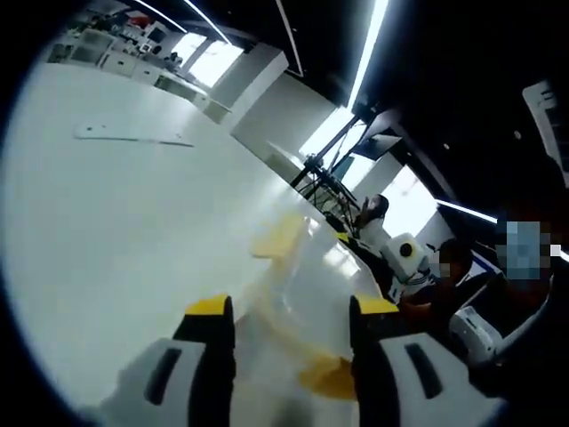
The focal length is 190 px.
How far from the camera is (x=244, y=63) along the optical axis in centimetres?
305.2

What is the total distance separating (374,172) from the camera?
4.460 m

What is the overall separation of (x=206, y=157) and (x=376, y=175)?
487.7 cm

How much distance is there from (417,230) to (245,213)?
18.716 ft

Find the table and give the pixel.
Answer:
[107, 222]

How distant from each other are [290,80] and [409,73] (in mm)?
3499

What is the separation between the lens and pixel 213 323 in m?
0.074

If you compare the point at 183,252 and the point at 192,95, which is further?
the point at 192,95

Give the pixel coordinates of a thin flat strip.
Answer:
[133, 136]

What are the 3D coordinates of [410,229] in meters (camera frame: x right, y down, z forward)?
(3.507, 0.501, 4.528)

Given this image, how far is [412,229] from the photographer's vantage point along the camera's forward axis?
4.508 metres

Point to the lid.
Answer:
(307, 285)

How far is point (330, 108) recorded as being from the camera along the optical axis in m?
4.218

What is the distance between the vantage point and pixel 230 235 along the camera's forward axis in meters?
0.230

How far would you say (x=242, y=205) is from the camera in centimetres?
32.0

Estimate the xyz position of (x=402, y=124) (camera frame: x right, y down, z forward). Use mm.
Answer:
(2474, -1912, 3165)

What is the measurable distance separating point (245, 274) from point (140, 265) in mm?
113

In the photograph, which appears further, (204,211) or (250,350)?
(204,211)

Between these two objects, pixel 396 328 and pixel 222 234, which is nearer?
pixel 396 328

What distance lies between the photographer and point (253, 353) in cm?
10.8
